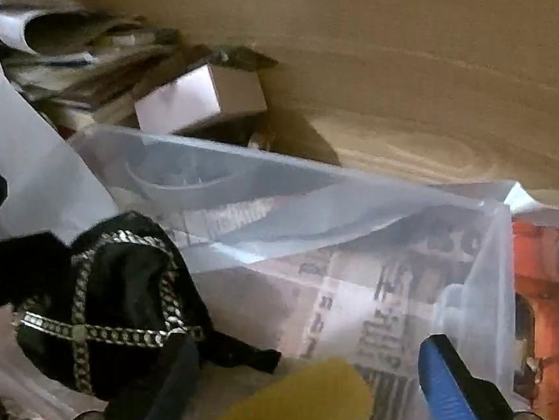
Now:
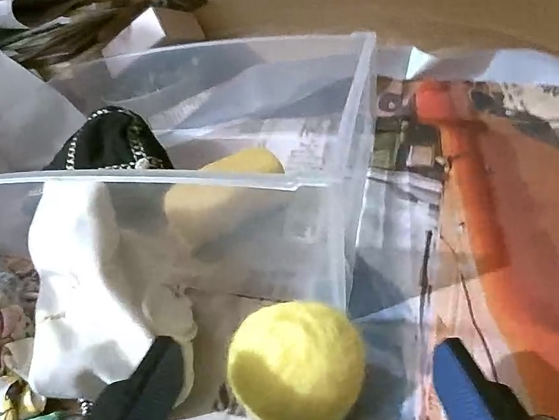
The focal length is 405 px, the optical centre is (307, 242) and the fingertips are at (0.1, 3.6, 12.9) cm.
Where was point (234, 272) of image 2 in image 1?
out of view
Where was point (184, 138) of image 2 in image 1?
[227, 261]
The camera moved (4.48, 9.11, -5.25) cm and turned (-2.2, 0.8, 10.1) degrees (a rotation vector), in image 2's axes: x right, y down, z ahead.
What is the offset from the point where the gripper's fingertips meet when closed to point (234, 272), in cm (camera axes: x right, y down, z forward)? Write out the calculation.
Match in image 1: out of view, so can't triangulate
Depth ≈ 17.4 cm
Right of the camera = (x - centre x) × depth / focal length = (234 - 307) × 17.4 / 405 = -3.1 cm
Down from the camera = (y - centre y) × depth / focal length = (272 - 242) × 17.4 / 405 = 1.3 cm
From the fingertips = (right, down, depth) - fingertips = (-3.1, 1.3, 17.4) - (0.1, 3.6, 12.9) = (-3.2, -2.3, 4.5) cm
Would closing now pinch that exact spot? no
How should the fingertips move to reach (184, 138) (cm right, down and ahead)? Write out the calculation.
Match in image 1: (227, 261)
Lens distortion: small
With the camera's turn undone = (227, 261) rotated by (2.2, -0.8, -10.1) degrees = (224, 260)
Shift in y = 260 - 138 = 122 px
Pixels from centre = 260 - 242 = 18 px
Depth = (focal length × move down - pixels from centre × move ahead) / shift = (405 × 9.11 - 18 × (-5.25)) / 122 = (3689.55 - (-94.5)) / 122 = 3784.05 / 122 = 31.0 cm
Right of the camera ≈ -10.0 cm
Down from the camera ≈ -8.4 cm
From the fingertips = (right, down, depth) - fingertips = (-10.0, -8.4, 31.0) - (0.1, 3.6, 12.9) = (-10.1, -12.0, 18.1) cm
Would closing now pinch that exact spot? no
